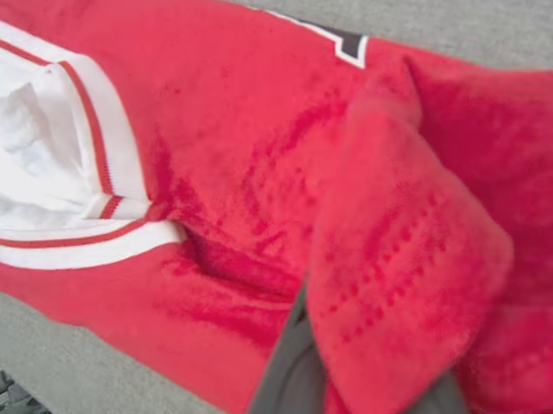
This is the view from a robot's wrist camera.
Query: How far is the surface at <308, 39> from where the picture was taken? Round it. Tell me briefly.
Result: 18 cm or so.
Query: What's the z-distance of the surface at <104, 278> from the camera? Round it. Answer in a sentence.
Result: The surface at <104, 278> sits about 21 cm away.
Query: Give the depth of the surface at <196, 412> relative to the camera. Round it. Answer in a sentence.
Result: Its depth is about 20 cm.
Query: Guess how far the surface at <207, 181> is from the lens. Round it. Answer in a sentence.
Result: I'd say 20 cm.
